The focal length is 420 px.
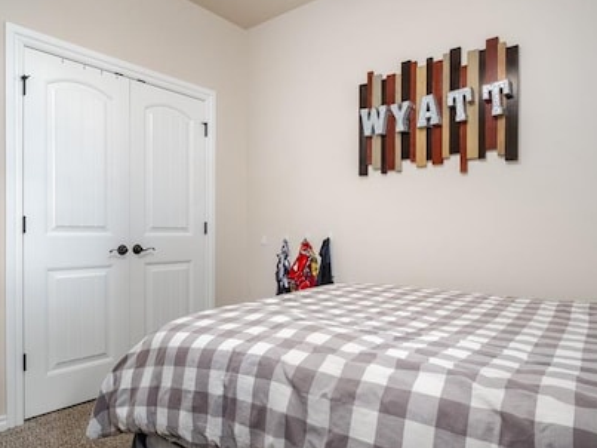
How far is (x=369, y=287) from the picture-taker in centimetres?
237

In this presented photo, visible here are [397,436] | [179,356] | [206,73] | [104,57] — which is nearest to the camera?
[397,436]

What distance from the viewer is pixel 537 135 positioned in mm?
2298

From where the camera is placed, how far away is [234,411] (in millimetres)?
1064

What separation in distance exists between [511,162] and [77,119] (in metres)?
2.55

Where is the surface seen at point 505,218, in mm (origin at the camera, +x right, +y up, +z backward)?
(1178, 24, -2378)

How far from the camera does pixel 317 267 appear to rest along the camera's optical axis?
10.3 feet

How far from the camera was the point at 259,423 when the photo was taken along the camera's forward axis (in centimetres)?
102

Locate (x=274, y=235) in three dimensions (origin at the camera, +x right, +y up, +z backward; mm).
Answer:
(-191, -101, -3510)

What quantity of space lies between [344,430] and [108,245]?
7.52 feet

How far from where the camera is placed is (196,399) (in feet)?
3.75

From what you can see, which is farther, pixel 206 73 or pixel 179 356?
pixel 206 73

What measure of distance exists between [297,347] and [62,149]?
2146 mm

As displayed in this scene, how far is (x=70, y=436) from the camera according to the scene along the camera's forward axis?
212cm

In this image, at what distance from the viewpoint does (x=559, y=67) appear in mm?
2256

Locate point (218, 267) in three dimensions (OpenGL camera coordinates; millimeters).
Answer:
(-647, -364, -3442)

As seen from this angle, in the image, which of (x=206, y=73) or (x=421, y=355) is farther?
(x=206, y=73)

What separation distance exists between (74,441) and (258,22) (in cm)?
327

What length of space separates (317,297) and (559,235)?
4.45 feet

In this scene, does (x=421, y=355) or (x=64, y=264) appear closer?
(x=421, y=355)

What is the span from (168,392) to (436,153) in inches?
82.5

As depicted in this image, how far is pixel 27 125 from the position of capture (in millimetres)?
2419

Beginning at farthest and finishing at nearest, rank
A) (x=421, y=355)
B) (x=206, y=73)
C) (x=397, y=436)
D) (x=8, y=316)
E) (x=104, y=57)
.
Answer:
(x=206, y=73)
(x=104, y=57)
(x=8, y=316)
(x=421, y=355)
(x=397, y=436)
